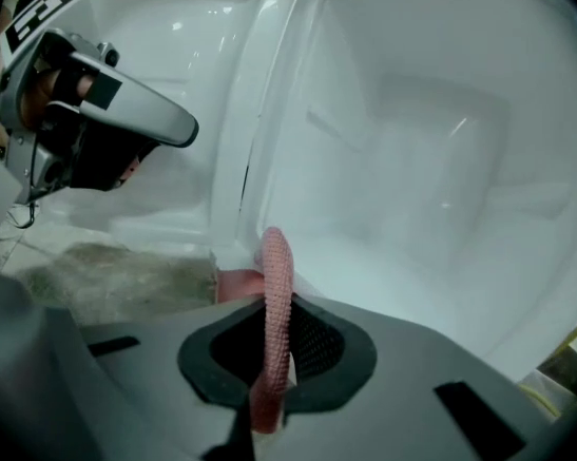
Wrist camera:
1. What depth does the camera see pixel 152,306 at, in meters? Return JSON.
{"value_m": 0.133}
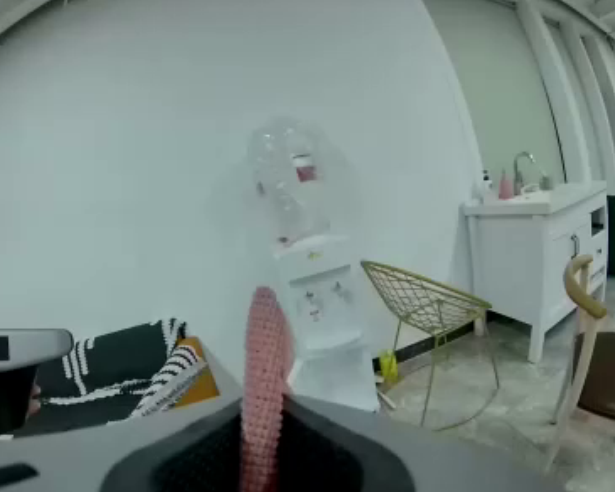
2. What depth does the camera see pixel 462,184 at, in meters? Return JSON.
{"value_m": 1.377}
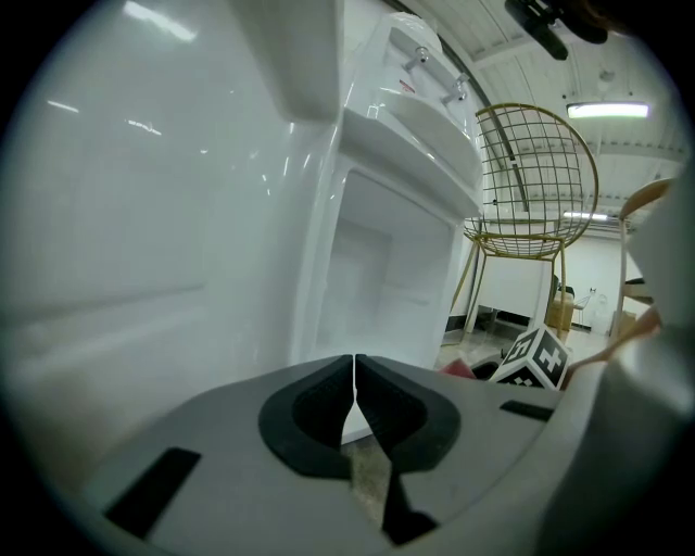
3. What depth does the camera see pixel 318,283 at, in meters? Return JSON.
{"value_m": 0.165}
